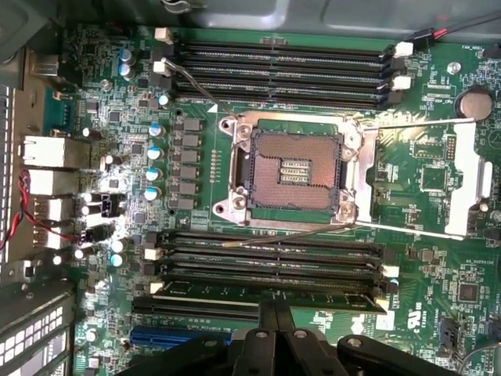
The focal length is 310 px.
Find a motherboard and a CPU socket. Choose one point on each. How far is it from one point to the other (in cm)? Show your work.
Motherboard: at (357, 144), depth ≈ 19.9 cm
CPU socket: at (280, 170), depth ≈ 20.3 cm
Gap across the image ≈ 5.2 cm
Depth gap = 20.3 − 19.9 = 0.4 cm
Straight-line distance = √(gap across the image² + depth gap²) = √(5.2² + 0.4²) = 5.2 cm
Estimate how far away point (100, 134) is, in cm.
20.7
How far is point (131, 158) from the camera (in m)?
0.208
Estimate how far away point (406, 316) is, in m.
0.204
